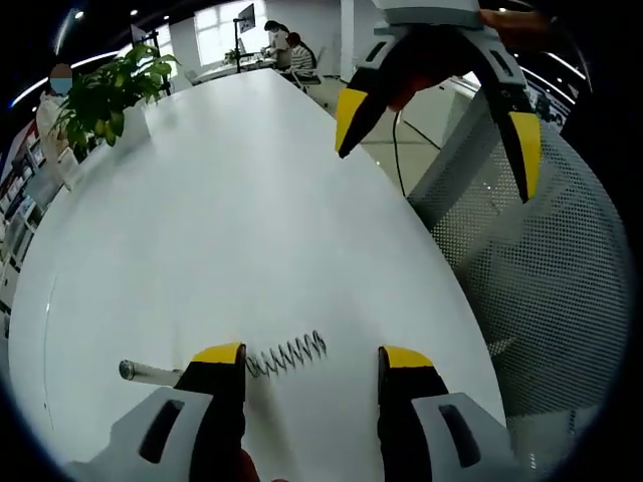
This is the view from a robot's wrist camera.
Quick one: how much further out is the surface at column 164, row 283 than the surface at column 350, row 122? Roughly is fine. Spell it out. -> Four centimetres.
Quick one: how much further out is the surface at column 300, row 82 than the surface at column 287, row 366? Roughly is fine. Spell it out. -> One hundred ninety centimetres.
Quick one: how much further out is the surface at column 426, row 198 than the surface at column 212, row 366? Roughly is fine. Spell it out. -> Thirteen centimetres.
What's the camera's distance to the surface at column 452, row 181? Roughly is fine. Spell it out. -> Eighteen centimetres.
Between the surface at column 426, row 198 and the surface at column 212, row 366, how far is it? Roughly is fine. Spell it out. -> Twenty-four centimetres.
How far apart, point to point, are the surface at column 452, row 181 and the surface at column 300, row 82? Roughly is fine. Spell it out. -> Two hundred seventy-four centimetres.
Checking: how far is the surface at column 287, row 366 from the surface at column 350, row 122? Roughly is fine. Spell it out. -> Sixteen centimetres.
